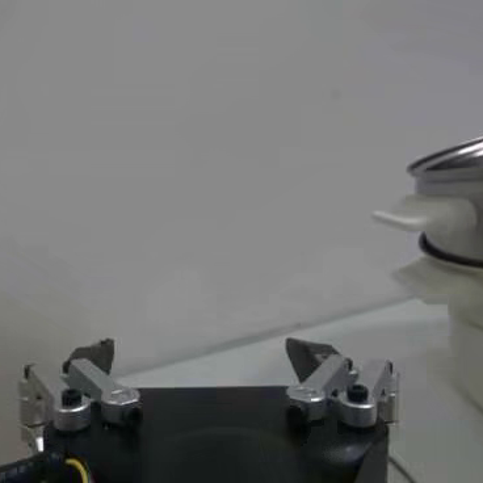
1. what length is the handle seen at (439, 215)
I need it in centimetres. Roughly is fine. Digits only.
7
